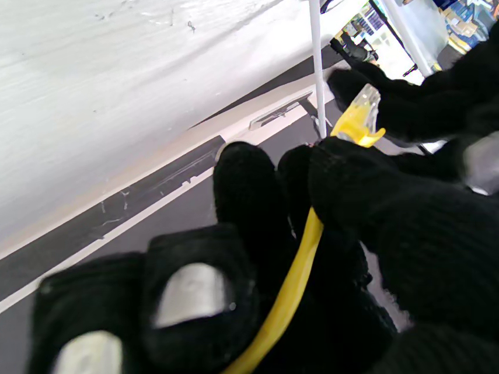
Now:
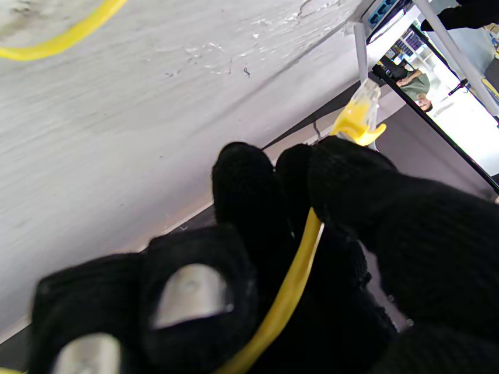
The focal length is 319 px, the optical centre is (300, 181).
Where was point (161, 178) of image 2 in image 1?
[97, 136]
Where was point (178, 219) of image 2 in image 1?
[118, 183]
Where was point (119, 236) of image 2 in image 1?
[50, 197]
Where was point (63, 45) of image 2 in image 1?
out of view
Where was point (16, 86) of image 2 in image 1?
out of view
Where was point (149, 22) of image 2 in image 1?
out of view
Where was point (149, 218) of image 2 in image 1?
[85, 180]
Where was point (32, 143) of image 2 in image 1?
out of view
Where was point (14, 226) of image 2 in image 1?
out of view
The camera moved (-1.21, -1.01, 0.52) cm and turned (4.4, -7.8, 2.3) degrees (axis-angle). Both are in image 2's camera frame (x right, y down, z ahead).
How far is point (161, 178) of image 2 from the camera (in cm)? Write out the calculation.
Match in image 1: (97, 136)
Lens distortion: small
Corrected for the turn = (97, 136) rotated by (-4.4, 7.8, -2.3) degrees = (154, 170)
Shift in y = 170 - 178 = -8 px, too small to triangulate
Depth by eye: about 36.9 cm
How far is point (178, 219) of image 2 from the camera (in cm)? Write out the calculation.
Match in image 1: (118, 183)
Lens distortion: small
Corrected for the turn = (118, 183) rotated by (-4.4, 7.8, -2.3) degrees = (172, 213)
Shift in x = 172 - 178 = -6 px, too small to triangulate
Depth by eye: about 56.7 cm
